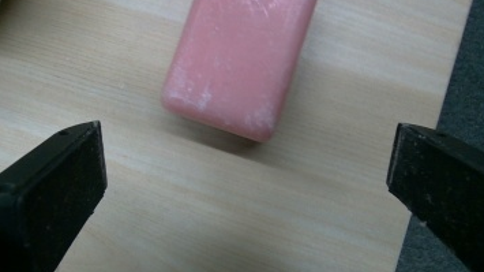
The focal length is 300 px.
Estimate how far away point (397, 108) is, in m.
0.147
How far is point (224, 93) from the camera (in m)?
0.125
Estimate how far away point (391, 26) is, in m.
0.149
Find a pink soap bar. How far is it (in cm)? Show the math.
Pixel: (232, 69)
Edge pixels: (185, 24), (297, 62)
Size in the image = √((297 - 185)² + (62 - 24)²) = 118 px
Real size ≈ 5.1 cm
Depth = focal length · real size / size in the image = 300 · 5.1 / 118 = 13.0 cm
